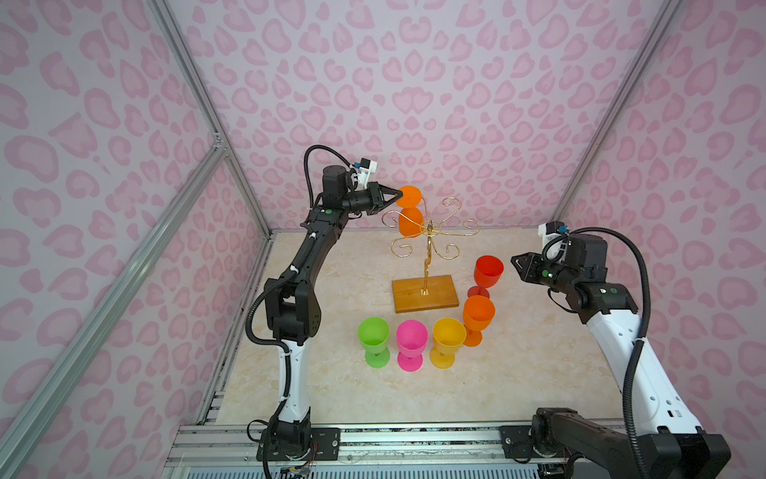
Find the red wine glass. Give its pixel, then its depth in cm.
(488, 270), 90.5 cm
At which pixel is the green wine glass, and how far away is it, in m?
(374, 333), 0.829 m
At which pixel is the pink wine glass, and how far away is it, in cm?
(413, 335), 82.1 cm
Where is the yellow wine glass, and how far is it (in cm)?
(449, 334), 80.4 cm
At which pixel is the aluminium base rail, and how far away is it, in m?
(208, 450), 0.751 m
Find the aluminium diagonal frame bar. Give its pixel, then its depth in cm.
(152, 242), 66.3 cm
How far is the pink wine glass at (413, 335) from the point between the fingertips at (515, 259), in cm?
33.9
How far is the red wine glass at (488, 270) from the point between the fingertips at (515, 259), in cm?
14.2
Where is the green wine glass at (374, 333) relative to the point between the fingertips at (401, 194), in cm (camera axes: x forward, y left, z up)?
-1.2, 7.6, -38.7
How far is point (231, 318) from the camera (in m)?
1.026
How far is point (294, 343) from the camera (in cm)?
60.1
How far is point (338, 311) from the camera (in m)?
0.996
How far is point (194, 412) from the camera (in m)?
0.841
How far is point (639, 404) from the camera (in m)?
0.416
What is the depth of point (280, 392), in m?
0.630
